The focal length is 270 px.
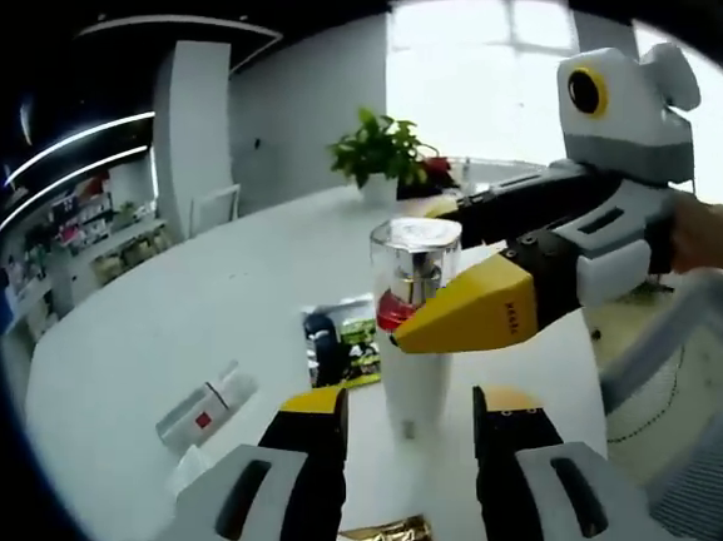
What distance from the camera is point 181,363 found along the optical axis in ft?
0.902

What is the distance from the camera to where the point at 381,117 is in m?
0.895

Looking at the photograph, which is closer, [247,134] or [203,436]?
[203,436]

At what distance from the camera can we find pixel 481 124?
177.3 cm

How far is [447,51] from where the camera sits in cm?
160.3

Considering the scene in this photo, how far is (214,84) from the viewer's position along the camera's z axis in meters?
1.847

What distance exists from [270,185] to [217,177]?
0.692 meters

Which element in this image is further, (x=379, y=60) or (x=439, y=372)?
(x=379, y=60)

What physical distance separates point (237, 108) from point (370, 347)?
3.557m

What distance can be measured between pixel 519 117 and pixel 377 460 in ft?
7.689

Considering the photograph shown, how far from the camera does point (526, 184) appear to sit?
0.394 feet

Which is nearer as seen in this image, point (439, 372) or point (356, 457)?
point (439, 372)

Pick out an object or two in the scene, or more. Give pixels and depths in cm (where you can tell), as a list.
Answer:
- skincare bottle (203,413): 18.8 cm
- potted plant (382,155): 83.6 cm
- white table (163,318)

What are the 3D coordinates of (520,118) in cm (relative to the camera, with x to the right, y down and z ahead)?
(122.2, -125.4, 159.7)

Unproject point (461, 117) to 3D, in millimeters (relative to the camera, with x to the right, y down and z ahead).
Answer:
(778, -1282, 1818)

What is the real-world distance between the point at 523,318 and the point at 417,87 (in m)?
2.423

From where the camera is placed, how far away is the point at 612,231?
0.056 meters

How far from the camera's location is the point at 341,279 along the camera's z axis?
0.444 m
